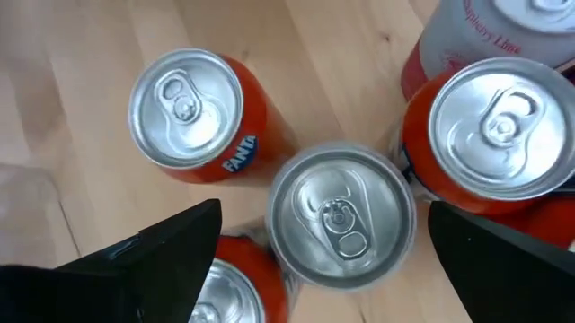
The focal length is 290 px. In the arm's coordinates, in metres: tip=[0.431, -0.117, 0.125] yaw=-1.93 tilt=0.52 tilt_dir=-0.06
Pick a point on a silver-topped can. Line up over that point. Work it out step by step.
Silver-topped can: pixel (342, 215)
Going straight down, the gripper lands at: (317, 215)
Gap right in the image ≈ 0.009 m
Gap up in the image ≈ 0.000 m
Image right, in the arm's axes = (cos(yaw), sin(yaw)) = (cos(-1.93), sin(-1.93)) = (-0.352, -0.936)
Image up, in the arm's axes = (-sin(yaw), cos(yaw)) = (0.936, -0.352)
Move = gap right × image right + gap up × image up = 0.009 × (-0.352, -0.936) + 0.000 × (0.936, -0.352) = (-0.003, -0.008) m
New position = tip + move = (0.431, -0.117) + (-0.003, -0.008) = (0.428, -0.125) m
Length of the move = √((-0.003)² + (-0.008)²) = 0.009 m
Already lined up (within 0.02 m)? 0.009 < 0.02, so yes
